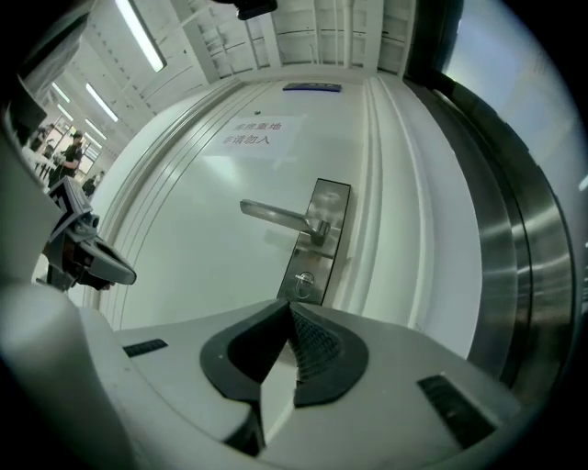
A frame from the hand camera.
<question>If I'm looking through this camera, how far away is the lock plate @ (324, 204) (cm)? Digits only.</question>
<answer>25.9</answer>
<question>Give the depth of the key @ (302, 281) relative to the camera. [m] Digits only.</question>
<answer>0.211</answer>
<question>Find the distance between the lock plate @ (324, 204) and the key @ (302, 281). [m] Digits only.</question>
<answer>0.147</answer>
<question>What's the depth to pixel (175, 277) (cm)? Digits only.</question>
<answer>24.2</answer>
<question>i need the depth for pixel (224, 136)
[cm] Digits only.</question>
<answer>41.1</answer>
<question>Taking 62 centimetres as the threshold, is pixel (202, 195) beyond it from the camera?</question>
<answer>No</answer>
